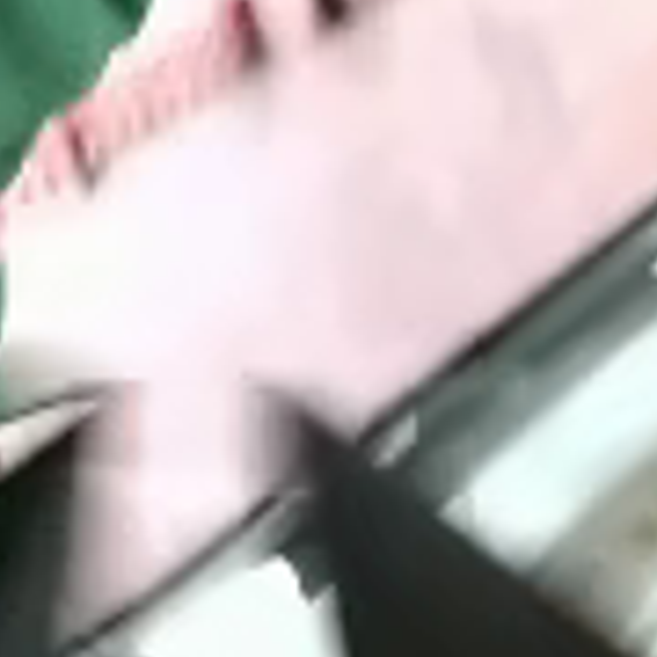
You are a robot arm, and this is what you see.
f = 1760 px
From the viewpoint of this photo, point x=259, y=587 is 0.541 metres away.
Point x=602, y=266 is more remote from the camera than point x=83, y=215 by 0.153 metres.
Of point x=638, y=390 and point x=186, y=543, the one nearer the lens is point x=186, y=543.
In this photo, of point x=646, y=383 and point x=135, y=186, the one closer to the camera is point x=135, y=186.
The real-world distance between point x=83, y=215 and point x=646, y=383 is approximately 0.244 metres.
